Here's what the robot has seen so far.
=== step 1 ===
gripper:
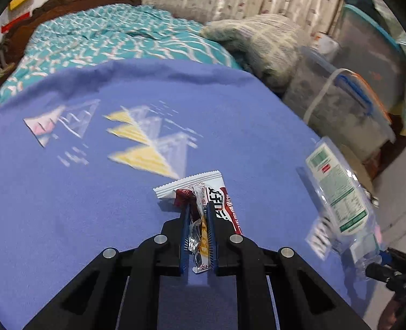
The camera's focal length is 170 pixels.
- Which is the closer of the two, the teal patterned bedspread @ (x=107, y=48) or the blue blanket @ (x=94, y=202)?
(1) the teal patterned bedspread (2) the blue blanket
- 2
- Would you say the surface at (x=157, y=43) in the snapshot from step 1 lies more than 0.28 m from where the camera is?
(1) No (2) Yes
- 2
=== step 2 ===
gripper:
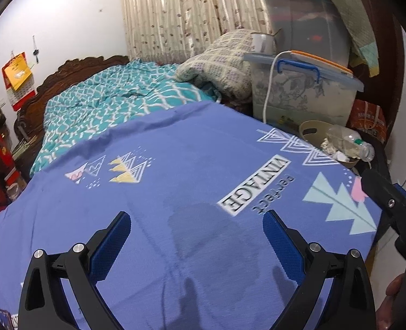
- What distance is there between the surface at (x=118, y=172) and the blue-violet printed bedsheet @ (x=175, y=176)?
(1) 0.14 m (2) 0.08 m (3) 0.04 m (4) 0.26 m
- 1
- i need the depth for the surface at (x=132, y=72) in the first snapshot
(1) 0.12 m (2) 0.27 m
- 2
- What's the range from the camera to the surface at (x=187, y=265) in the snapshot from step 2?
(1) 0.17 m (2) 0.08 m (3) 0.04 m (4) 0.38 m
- 1
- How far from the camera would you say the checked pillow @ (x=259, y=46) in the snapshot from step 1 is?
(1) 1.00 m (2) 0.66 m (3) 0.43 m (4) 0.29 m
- 3
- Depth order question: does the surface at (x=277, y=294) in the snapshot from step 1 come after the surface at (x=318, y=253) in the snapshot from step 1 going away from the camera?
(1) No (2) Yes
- 1
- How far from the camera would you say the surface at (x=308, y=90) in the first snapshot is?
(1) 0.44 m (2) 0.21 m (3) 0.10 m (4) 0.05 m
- 1
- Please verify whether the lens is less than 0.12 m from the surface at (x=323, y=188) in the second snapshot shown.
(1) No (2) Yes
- 1
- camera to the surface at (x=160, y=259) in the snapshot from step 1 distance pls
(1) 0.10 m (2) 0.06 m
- 2
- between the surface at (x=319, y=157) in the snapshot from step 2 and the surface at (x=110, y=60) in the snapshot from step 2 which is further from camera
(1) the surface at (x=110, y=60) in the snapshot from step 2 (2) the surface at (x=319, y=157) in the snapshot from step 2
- 1
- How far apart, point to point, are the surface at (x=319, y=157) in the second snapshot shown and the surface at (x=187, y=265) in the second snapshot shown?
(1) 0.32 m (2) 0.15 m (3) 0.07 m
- 1
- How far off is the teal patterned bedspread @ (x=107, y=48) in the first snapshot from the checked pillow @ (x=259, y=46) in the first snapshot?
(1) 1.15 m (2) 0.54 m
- 2
